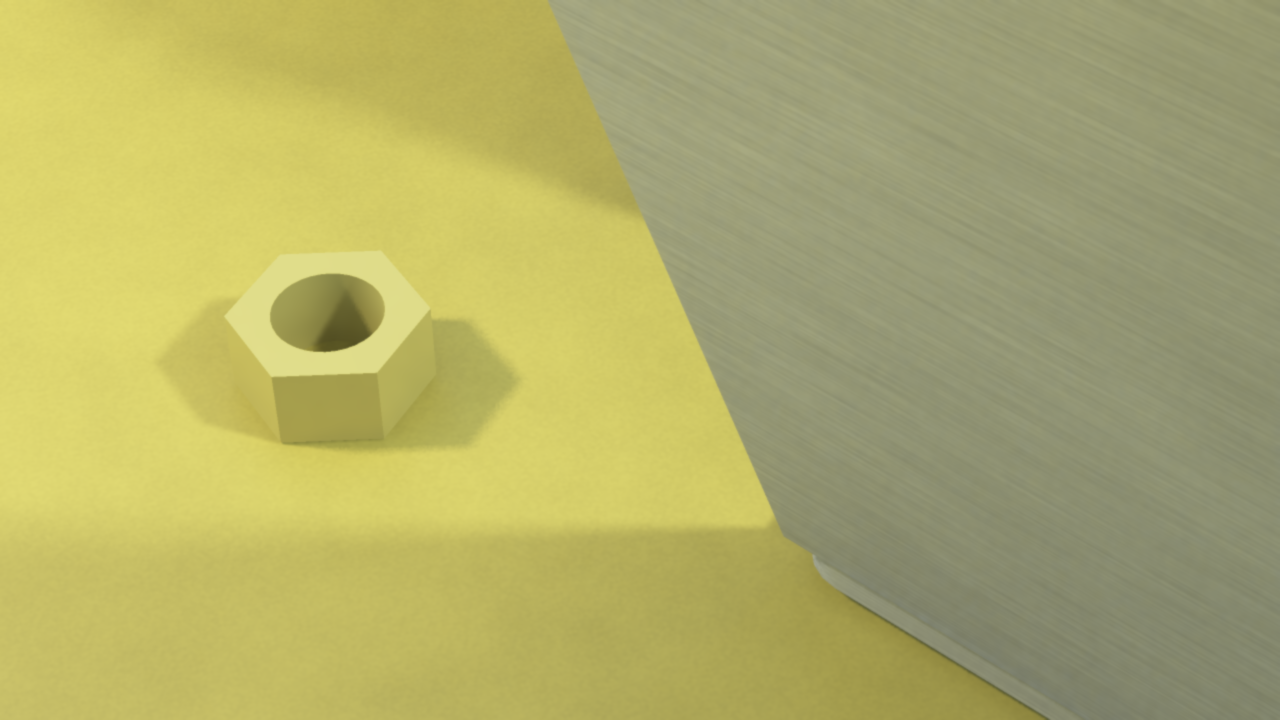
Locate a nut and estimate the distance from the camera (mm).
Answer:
(327, 313), 408 mm

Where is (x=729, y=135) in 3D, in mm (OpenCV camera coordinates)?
(9, -22, 268)

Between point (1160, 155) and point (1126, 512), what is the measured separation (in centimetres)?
7.5

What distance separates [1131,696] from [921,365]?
6.7 centimetres

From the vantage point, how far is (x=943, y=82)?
228mm

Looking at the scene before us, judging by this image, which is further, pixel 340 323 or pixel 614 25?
pixel 340 323

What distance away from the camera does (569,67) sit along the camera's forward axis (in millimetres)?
458

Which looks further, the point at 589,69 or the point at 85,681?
the point at 85,681

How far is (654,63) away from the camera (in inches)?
10.45

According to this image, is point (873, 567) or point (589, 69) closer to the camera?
point (589, 69)

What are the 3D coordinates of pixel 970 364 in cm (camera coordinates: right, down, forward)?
(3.3, 0.0, 27.5)

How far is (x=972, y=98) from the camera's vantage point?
0.226 meters

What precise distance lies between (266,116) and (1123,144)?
255 mm

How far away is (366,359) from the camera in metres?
0.389

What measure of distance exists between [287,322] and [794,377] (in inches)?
4.46

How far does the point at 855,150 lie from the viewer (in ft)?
0.823

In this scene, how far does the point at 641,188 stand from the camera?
29.7cm

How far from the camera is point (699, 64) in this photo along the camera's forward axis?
0.848ft
